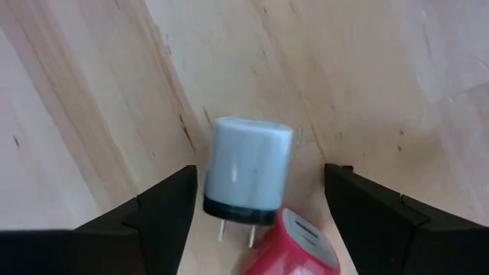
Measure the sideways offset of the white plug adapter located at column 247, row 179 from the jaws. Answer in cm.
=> left: 0.9
